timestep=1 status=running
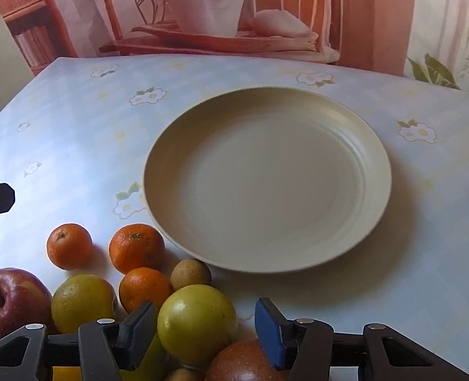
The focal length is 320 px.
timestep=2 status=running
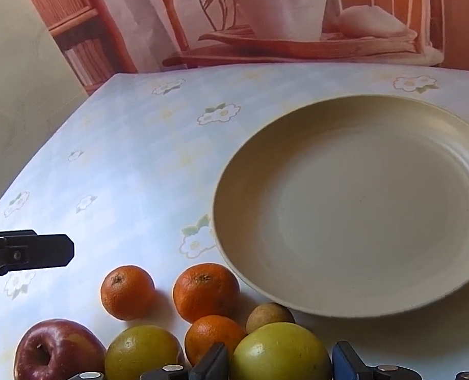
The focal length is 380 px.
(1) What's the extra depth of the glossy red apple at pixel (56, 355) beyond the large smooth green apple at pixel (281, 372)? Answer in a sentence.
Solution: It's 7 cm deeper.
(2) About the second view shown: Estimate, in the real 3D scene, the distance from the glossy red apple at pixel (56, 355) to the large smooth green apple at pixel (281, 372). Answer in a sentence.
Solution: The distance is about 14 cm.
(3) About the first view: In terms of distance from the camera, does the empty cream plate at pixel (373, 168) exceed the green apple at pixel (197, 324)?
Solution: yes
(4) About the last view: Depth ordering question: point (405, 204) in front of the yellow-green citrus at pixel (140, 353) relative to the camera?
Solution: no
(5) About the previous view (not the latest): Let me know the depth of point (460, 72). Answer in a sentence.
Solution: It's about 41 cm away.
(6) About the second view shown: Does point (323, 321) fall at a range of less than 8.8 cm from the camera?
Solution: no
